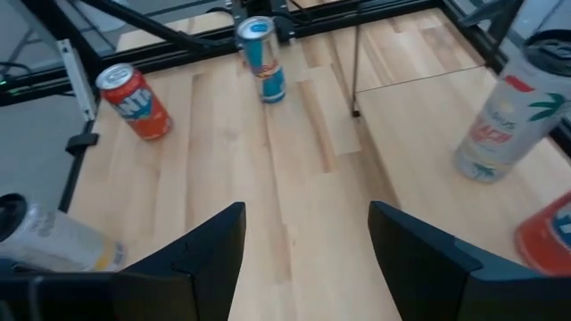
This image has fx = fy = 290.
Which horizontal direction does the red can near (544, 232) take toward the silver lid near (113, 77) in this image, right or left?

Left.

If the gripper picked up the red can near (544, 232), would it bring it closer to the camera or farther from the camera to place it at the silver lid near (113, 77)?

Farther.

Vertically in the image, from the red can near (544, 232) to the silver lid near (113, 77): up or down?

Up.

